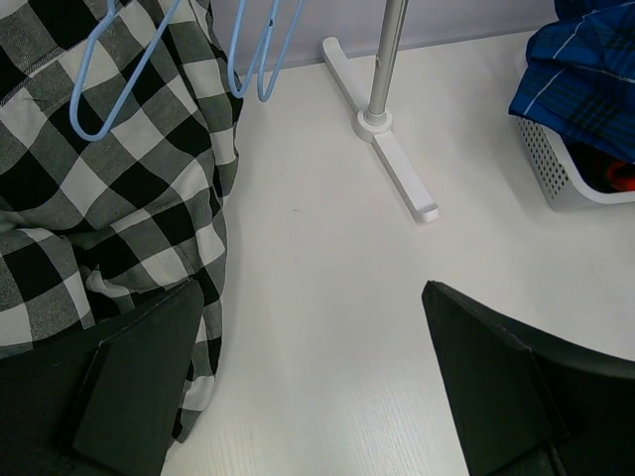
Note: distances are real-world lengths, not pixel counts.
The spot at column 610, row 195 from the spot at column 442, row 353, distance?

18.2 inches

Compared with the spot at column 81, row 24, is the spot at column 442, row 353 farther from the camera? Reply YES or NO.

NO

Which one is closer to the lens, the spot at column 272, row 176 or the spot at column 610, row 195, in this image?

the spot at column 610, row 195

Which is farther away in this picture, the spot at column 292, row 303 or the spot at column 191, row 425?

the spot at column 292, row 303

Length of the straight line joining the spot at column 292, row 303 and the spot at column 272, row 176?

7.8 inches

